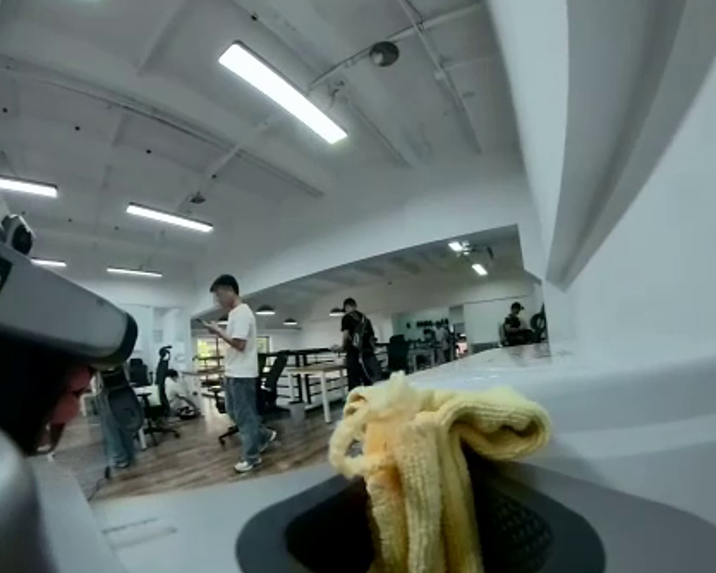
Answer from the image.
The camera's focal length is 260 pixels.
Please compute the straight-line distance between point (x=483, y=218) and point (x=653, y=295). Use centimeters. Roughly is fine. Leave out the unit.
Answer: 233
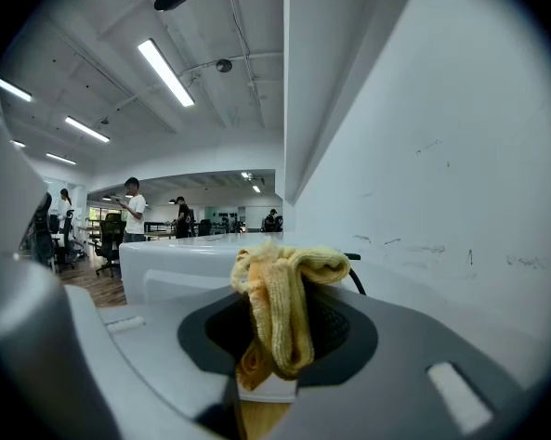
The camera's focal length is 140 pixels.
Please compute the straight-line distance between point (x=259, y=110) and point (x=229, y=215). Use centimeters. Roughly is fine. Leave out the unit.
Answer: 318
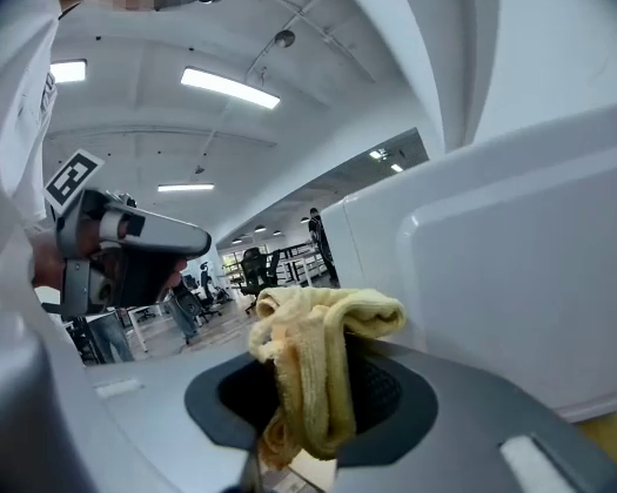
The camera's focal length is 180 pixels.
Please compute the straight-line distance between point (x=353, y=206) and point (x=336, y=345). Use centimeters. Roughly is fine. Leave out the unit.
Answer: 11
